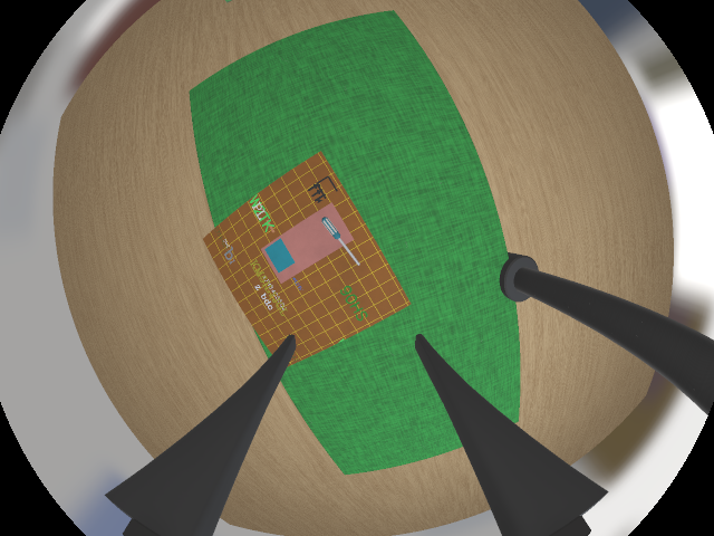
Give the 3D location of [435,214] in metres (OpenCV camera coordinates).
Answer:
(0.133, -0.089, 0.379)

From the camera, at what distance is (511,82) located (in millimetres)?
1092

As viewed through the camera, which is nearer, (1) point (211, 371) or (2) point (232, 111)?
(2) point (232, 111)

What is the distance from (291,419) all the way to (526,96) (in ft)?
10.038

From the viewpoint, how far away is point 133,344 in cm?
156.6

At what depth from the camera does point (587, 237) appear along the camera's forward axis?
4.079ft

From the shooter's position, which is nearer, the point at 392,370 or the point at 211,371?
the point at 392,370

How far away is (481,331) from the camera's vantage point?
1.340 feet

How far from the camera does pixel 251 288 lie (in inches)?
16.20

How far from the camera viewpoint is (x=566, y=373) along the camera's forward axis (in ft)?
4.704

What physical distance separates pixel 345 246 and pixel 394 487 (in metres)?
2.700

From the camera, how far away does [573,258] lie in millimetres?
1277

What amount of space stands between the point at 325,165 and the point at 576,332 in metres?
2.299

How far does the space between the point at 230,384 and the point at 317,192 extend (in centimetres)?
182.4

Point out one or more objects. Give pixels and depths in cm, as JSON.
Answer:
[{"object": "screwdriver", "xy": [336, 236], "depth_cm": 37.9}]

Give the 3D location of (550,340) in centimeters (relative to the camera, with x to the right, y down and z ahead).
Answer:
(154.1, 57.3, 138.5)

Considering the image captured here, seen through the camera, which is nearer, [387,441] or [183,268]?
[387,441]

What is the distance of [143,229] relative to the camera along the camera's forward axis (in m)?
1.370
